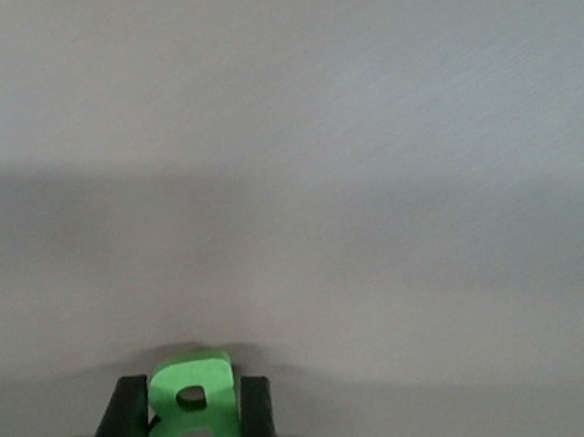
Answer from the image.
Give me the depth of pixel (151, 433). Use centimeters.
About 14.7 centimeters from the camera.
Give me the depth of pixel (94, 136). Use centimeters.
About 16.1 centimeters from the camera.
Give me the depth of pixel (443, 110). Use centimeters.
About 17.1 centimeters from the camera.
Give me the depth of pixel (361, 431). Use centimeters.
About 17.6 centimeters from the camera.
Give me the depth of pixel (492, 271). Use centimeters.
About 17.6 centimeters from the camera.
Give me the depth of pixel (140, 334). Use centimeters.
About 16.7 centimeters from the camera.
